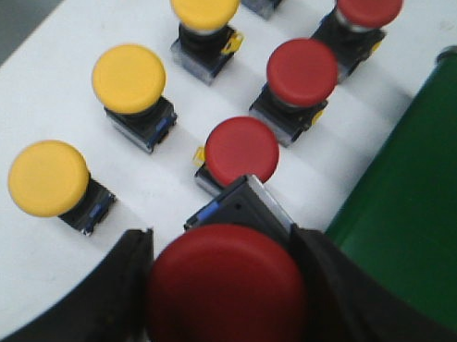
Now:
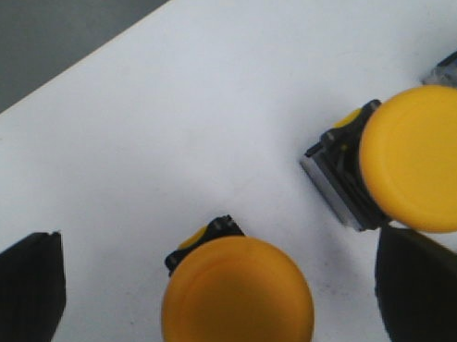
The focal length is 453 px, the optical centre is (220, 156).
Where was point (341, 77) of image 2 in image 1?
hidden
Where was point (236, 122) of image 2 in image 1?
[68, 116]
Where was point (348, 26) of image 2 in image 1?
[121, 44]
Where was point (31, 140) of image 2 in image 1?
out of view
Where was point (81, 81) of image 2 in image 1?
out of view
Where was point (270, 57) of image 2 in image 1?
[79, 73]
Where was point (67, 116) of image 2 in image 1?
out of view
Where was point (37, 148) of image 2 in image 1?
out of view
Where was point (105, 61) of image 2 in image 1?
out of view
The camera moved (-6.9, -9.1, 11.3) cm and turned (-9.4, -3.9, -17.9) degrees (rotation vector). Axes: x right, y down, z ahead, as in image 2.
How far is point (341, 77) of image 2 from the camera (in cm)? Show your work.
Same point in image 1: hidden, so can't triangulate
Depth ≈ 19.6 cm
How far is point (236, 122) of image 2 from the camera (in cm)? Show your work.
Same point in image 1: (68, 116)
Lens distortion: small
Without the rotation = (68, 116) rotated by (9.4, 3.9, 17.9) degrees = (128, 1)
Parallax in y = 1 − 122 = -121 px
Pixels from centre = 1 − 156 = -155 px
Depth = (focal length × move down − pixels from centre × move ahead) ÷ parallax = (453 × (-9.1) − (-155) × 11.3) ÷ (-121) = (-4122.3 − (-1751.5)) ÷ (-121) = -2370.8 ÷ (-121) = 19.6 cm
